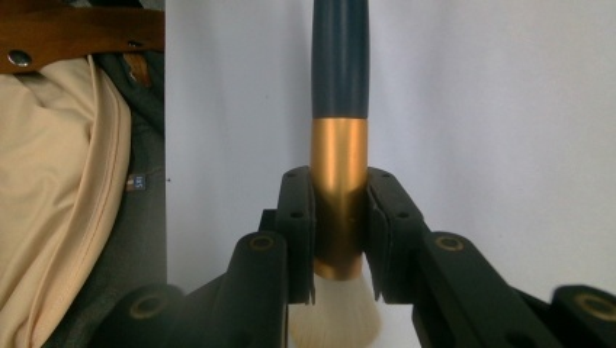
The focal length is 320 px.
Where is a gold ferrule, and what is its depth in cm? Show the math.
Pixel: (339, 155)
Opposite edges: (339, 118), (339, 279)
Apparent size = 279 - 118 = 161 px
True size: about 4.0 cm
Distance = focal length * true size / apparent size = 320 * 4.0 / 161 = 8.0 cm
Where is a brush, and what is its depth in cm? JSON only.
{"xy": [339, 39], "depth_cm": 7.4}
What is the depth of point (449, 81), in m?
0.17
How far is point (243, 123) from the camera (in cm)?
18.8
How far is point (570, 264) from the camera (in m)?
0.15
